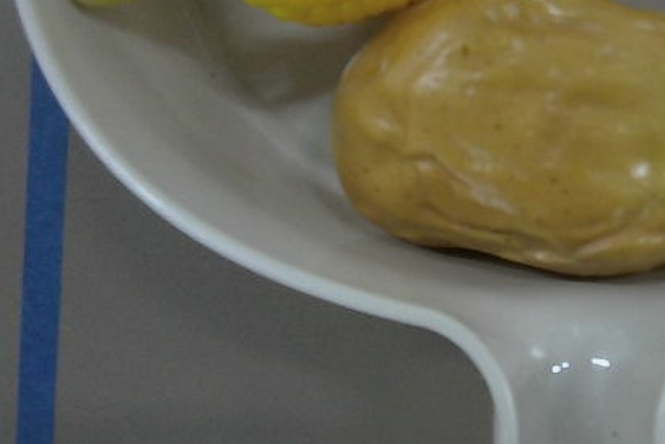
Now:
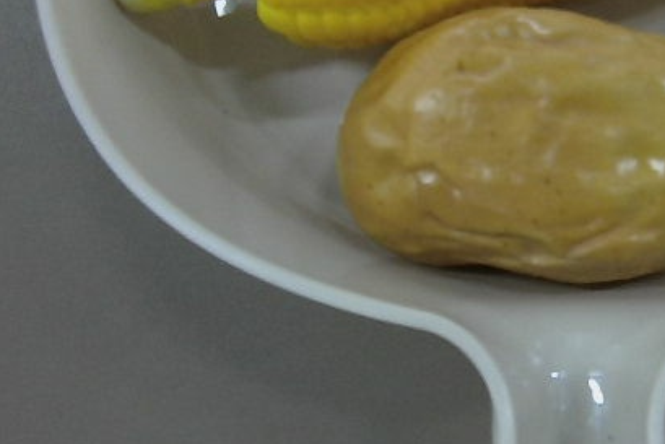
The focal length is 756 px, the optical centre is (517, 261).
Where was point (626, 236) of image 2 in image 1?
moved
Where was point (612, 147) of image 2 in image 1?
moved
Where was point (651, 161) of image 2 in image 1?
moved
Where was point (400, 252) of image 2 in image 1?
moved
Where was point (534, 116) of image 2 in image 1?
moved
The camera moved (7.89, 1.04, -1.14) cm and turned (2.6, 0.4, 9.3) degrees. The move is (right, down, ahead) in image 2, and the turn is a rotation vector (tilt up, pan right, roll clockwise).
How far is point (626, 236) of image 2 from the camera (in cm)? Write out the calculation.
In image 1: it moved, so can't triangulate
Estimated depth ≈ 15.2 cm
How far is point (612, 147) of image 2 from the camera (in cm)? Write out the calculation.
In image 1: it moved, so can't triangulate
Estimated depth ≈ 15.1 cm
